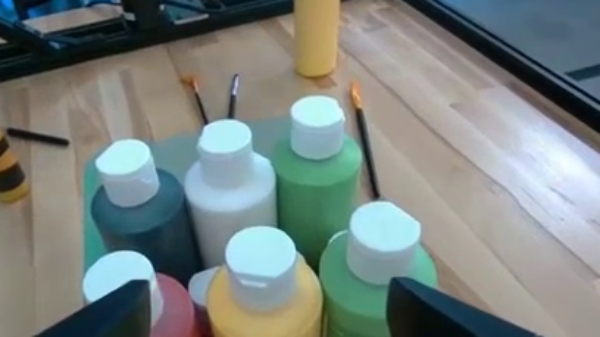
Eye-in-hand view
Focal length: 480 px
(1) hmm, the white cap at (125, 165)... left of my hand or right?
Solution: left
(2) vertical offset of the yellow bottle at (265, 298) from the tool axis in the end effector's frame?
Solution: down: 3.6 cm
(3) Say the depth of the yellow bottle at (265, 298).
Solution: 18.3 cm
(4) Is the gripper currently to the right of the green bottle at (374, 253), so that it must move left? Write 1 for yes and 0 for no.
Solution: 0
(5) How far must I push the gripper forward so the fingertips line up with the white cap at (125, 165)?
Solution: 12.7 cm
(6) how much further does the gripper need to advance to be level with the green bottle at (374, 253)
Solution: 7.1 cm
